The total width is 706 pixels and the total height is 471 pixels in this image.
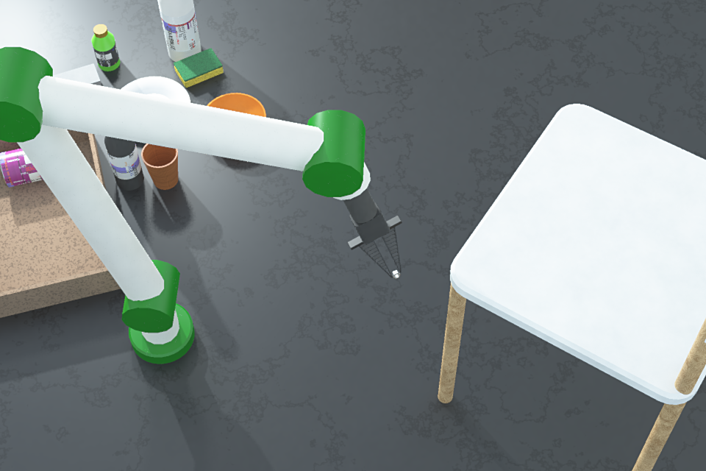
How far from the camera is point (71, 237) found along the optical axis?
247.8cm

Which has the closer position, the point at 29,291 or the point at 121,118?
the point at 121,118

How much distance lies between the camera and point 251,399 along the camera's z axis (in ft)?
7.463

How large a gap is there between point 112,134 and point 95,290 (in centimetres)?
68.5

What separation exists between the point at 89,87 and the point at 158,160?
2.587 ft

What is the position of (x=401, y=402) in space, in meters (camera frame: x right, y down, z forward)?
(0.091, 0.316, 2.269)

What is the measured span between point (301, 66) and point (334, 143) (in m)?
0.917

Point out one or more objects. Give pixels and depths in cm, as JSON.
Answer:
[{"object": "sponge", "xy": [198, 68], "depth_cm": 269.8}]

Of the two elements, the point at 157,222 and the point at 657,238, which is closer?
the point at 657,238

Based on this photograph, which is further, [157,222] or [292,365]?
[157,222]

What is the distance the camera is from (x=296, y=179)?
8.391 feet

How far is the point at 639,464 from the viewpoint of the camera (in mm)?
2009

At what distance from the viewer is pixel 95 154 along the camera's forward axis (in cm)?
250.5

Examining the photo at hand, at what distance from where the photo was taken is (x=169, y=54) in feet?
9.006

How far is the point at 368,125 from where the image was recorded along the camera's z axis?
2638mm

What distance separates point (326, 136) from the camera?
1.862 m

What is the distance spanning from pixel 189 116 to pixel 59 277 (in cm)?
76.8

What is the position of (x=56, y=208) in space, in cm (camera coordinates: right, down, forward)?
(-62.3, -5.7, 251.8)
